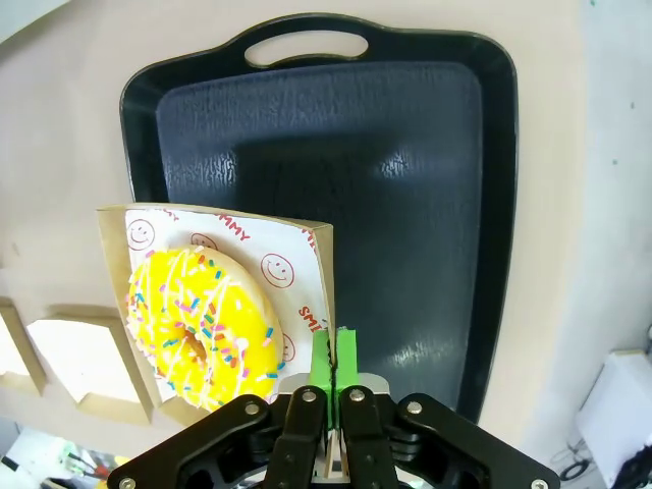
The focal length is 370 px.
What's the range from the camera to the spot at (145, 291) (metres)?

~0.158 metres

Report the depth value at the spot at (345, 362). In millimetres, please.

~123 millimetres

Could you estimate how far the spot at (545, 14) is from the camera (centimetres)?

~20.9 centimetres

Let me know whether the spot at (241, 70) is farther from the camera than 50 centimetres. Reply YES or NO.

NO

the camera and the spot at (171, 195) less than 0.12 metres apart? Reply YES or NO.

NO

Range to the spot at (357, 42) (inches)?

~9.0 inches

